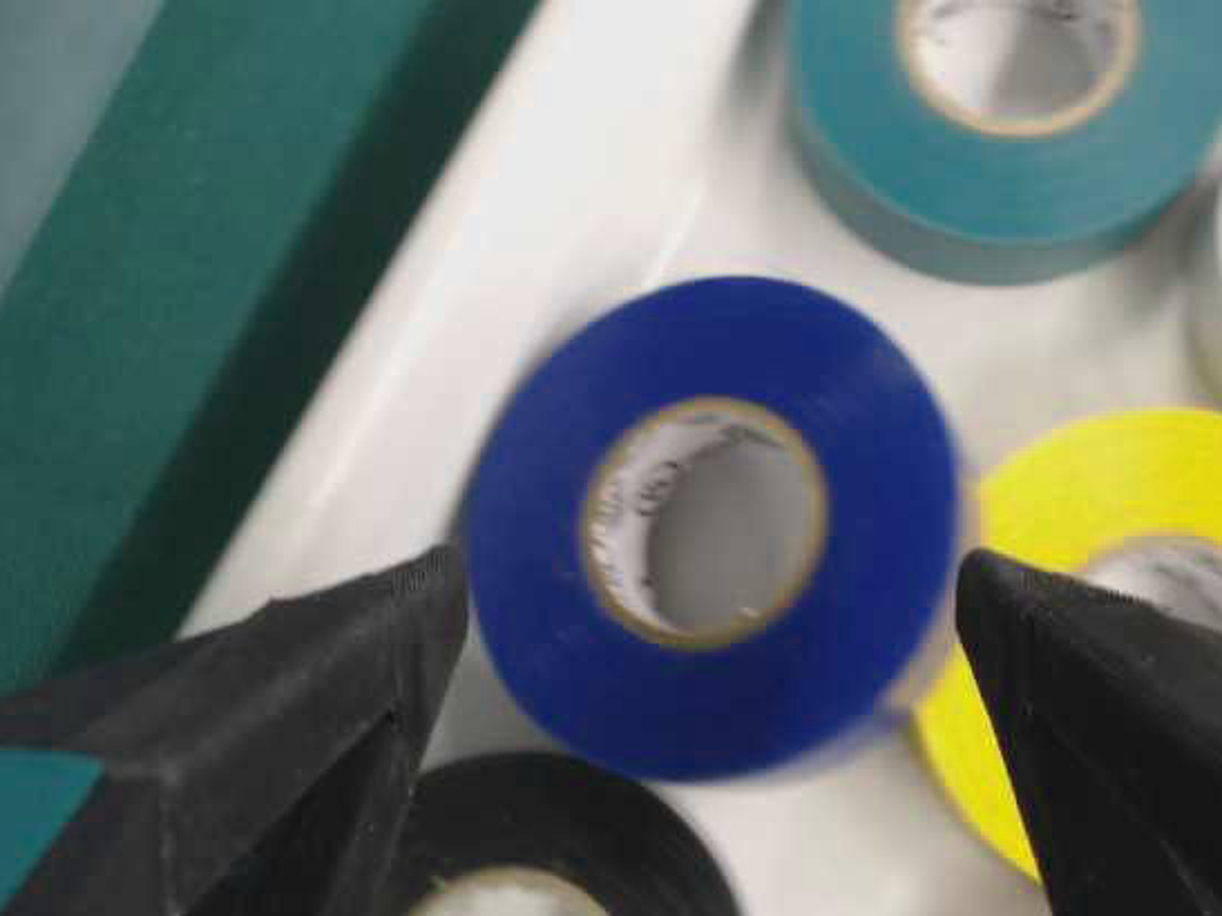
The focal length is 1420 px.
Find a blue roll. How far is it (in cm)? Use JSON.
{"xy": [653, 702], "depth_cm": 19.3}
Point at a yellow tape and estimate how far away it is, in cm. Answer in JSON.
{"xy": [1109, 481], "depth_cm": 20.6}
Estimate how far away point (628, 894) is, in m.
0.200
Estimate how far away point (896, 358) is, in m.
0.194
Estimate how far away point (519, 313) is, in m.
0.213
